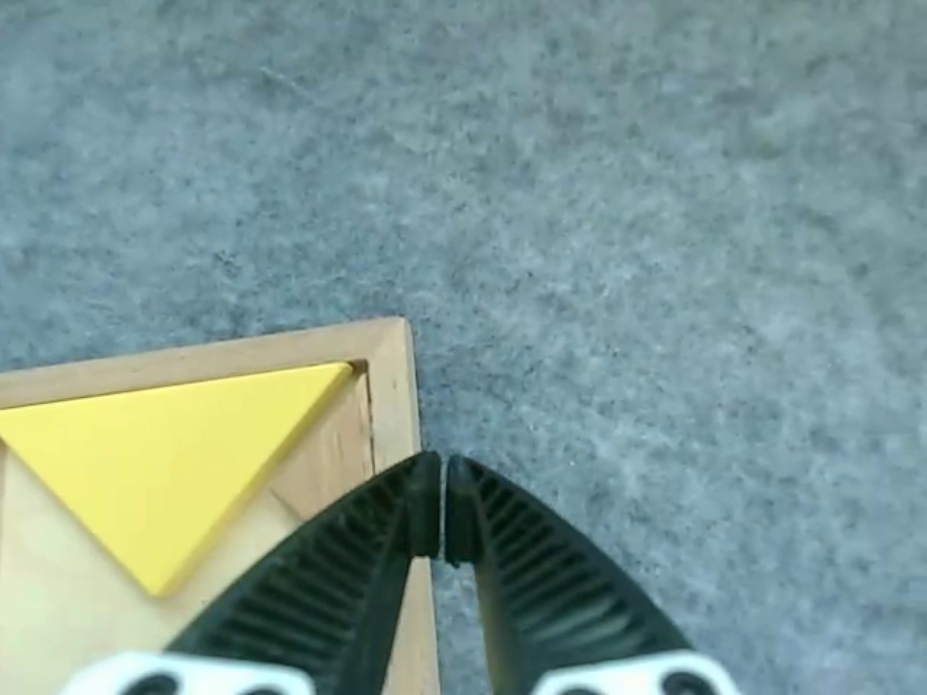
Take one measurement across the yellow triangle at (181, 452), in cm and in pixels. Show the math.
Actual size ≈ 4.1 cm
Edge pixels: (172, 385), (197, 557)
Apparent size = √((197 − 172)² + (557 − 385)²) = 174 px
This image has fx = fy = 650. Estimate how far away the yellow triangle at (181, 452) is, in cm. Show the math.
Distance = focal length × actual size / apparent size = 650 × 4.1 / 174 = 15.3 cm
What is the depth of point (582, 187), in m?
0.164
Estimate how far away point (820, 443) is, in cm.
14.3
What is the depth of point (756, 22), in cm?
16.9
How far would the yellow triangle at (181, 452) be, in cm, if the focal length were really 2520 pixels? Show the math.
Distance = focal length × actual size / apparent size = 2520 × 4.1 / 174 = 59.4 cm
